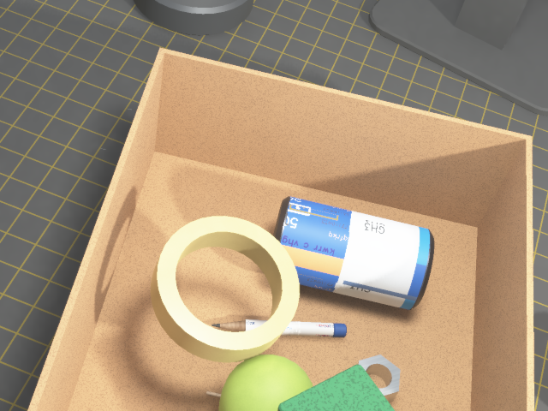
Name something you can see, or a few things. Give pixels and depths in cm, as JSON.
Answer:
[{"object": "can", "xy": [356, 253], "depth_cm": 72.7}]

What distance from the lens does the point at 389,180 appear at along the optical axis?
0.81 meters

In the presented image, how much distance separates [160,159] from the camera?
831mm

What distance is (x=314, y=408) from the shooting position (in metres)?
0.61

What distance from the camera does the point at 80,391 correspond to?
2.252 feet

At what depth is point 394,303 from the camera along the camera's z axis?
747 millimetres

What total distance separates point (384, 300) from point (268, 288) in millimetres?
93

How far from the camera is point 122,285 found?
74.6 cm

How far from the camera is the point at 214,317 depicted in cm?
74.2

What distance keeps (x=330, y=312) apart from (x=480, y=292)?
0.12 metres

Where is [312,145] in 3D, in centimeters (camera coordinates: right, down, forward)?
(3.2, -5.0, 79.6)

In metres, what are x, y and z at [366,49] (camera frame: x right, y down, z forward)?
(0.093, -0.158, 0.967)

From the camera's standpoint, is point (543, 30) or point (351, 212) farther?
point (543, 30)

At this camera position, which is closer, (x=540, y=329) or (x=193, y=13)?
(x=540, y=329)

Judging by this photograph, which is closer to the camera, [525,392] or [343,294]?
[525,392]

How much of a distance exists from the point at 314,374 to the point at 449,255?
0.17 m

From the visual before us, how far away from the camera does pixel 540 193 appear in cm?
88.4

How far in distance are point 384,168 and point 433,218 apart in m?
0.07
